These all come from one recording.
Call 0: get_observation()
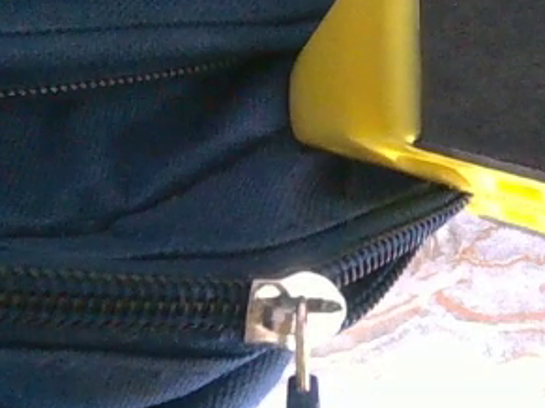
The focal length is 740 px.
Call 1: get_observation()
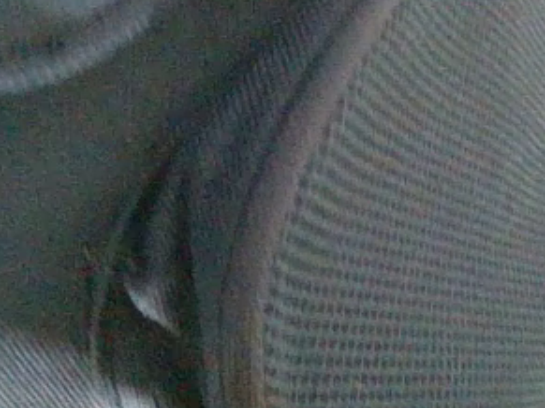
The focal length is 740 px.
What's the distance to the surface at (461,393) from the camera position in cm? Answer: 12.3 cm or so.
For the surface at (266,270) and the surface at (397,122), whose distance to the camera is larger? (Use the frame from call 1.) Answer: The surface at (397,122) is further.
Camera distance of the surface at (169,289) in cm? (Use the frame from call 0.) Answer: Around 10.0 cm.
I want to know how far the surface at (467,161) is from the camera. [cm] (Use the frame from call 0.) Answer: 9.3 cm from the camera.
